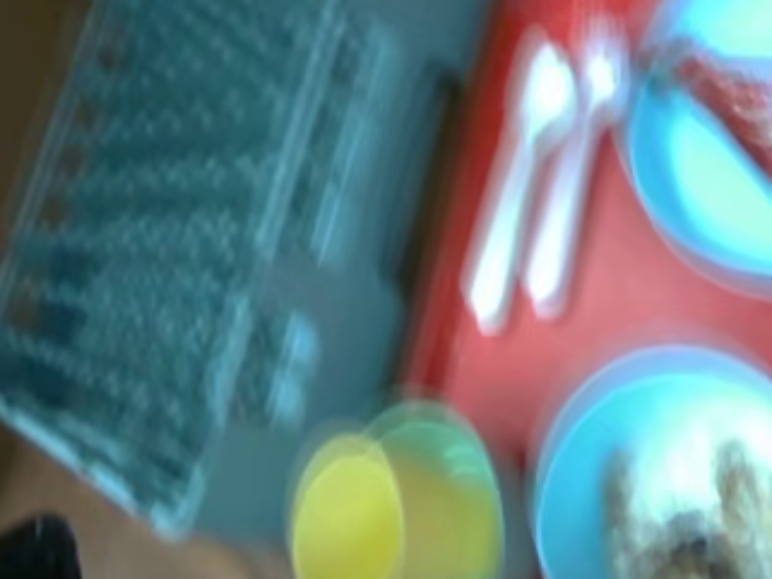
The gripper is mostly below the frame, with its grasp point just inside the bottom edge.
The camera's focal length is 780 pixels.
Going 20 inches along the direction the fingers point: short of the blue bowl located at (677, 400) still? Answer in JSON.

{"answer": false}

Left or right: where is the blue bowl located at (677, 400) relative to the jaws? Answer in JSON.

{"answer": "right"}

